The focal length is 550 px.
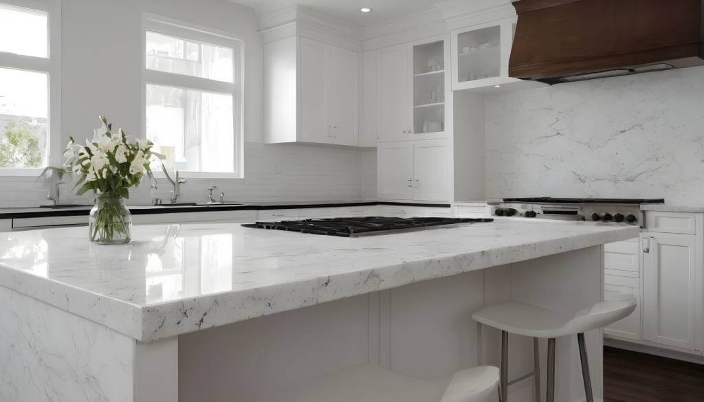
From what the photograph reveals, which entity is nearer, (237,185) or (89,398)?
(89,398)

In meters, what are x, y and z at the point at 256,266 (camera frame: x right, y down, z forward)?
(-0.20, 0.14, 1.16)

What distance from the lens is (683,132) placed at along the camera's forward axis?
13.3ft

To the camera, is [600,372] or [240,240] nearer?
[240,240]

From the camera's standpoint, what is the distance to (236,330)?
4.59 ft

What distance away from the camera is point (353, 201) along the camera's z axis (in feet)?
18.3

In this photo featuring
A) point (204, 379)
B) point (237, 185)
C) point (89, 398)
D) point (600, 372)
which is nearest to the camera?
point (89, 398)

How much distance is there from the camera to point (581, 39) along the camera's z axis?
3941 mm

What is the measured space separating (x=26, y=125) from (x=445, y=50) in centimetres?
348

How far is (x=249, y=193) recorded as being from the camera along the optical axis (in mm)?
5227

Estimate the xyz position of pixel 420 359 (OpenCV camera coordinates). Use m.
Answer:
(0.24, 0.56, 1.93)

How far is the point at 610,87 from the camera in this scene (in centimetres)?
445

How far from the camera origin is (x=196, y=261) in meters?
1.23

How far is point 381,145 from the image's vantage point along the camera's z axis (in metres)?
5.64

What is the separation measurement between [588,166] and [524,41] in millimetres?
1184

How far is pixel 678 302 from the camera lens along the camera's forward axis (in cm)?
362

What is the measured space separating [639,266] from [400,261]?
3.16m

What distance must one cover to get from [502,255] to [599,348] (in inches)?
42.9

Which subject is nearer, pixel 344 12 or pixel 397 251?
pixel 397 251

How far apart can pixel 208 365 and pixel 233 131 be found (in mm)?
4043

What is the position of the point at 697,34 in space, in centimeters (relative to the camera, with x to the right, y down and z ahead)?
(214, -103, 342)

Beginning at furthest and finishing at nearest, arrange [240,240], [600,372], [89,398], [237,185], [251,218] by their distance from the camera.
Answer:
1. [237,185]
2. [251,218]
3. [600,372]
4. [240,240]
5. [89,398]

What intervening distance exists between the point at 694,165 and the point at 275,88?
3.53m
